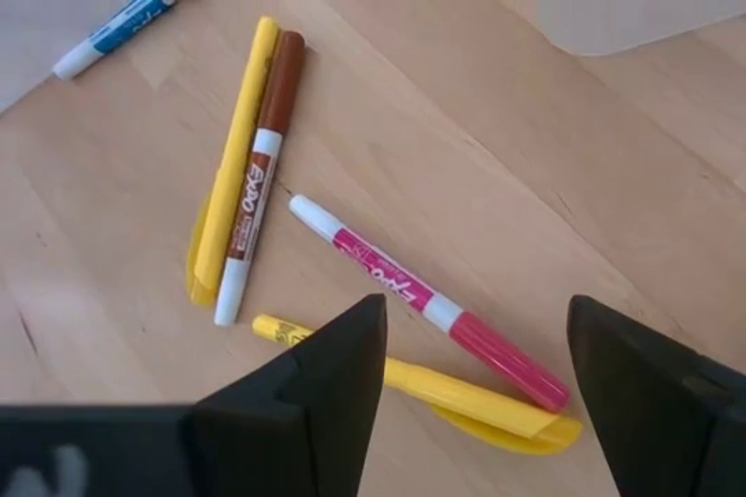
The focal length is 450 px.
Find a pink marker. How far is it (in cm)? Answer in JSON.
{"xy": [474, 336], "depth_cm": 16.2}
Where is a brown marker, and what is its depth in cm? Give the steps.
Pixel: (278, 104)
Opposite edges: (222, 324), (295, 32)
Size in the image = sqrt((295 - 222)^2 + (324 - 32)^2) = 301 px
Physical size: about 13.6 cm
Distance = focal length * physical size / size in the image = 450 * 13.6 / 301 = 20.3 cm
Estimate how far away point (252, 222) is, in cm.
19.9
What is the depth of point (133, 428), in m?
0.034
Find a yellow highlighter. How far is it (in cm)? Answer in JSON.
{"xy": [517, 427], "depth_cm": 15.3}
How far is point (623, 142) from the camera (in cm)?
16.2
